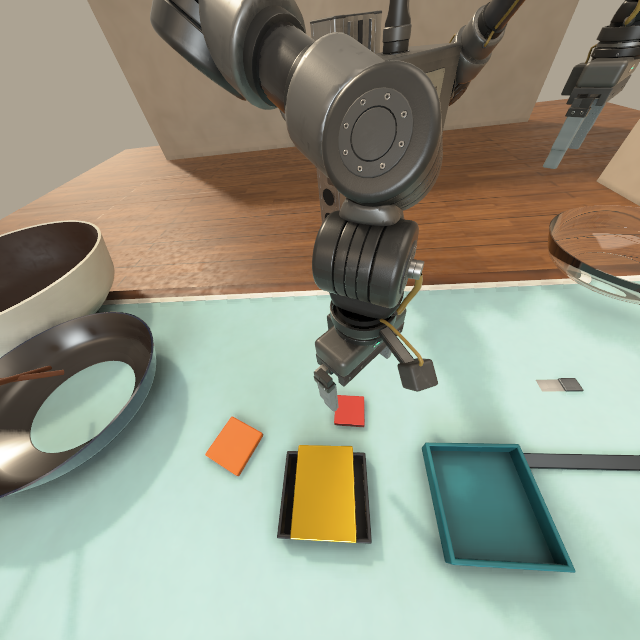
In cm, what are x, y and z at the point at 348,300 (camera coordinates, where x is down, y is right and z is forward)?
(-1.9, 2.8, 24.3)

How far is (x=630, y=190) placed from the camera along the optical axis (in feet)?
6.960

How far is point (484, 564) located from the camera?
30.1 cm

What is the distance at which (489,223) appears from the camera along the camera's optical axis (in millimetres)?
2116

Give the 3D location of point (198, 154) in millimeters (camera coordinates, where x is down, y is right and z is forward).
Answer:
(-2909, -2136, 4345)

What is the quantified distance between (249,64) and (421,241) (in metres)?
2.095

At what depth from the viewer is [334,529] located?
33.7 cm

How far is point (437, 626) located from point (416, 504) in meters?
0.116

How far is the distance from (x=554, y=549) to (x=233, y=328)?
0.669 metres

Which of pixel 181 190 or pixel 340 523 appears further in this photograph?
pixel 181 190

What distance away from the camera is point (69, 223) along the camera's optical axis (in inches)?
31.12

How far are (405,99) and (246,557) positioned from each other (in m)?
0.527

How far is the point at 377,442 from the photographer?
1.407 feet

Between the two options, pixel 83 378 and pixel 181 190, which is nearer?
pixel 83 378

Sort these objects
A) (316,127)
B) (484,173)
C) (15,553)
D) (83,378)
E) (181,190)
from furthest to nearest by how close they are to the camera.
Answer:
1. (181,190)
2. (484,173)
3. (83,378)
4. (15,553)
5. (316,127)

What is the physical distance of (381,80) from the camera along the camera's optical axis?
5.56 inches

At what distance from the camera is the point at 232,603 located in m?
0.322

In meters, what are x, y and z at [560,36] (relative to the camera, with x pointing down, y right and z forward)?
(-3.636, 3.084, 3.170)

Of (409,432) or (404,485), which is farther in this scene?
(409,432)

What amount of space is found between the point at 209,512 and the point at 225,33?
1.872ft

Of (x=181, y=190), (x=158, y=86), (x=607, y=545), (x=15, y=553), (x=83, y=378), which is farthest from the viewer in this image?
(x=158, y=86)

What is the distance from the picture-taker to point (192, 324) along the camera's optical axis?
0.661 meters

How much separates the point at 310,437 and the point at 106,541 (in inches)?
13.39
